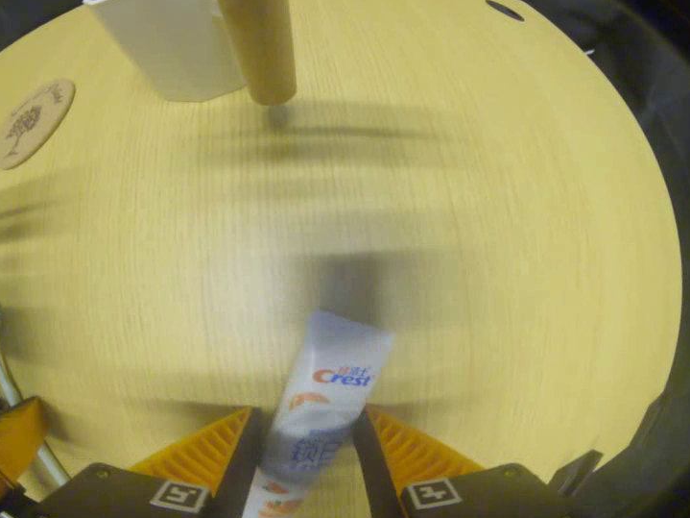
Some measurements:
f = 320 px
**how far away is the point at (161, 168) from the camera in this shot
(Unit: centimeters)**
12.3 centimeters

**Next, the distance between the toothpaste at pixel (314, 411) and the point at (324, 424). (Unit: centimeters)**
0.8 centimeters

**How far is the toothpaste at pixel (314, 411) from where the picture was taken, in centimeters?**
11.1 centimeters

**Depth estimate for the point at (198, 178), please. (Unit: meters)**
0.125 meters

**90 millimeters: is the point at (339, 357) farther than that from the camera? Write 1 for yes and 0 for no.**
1

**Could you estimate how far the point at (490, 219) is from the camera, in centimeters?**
14.4 centimeters

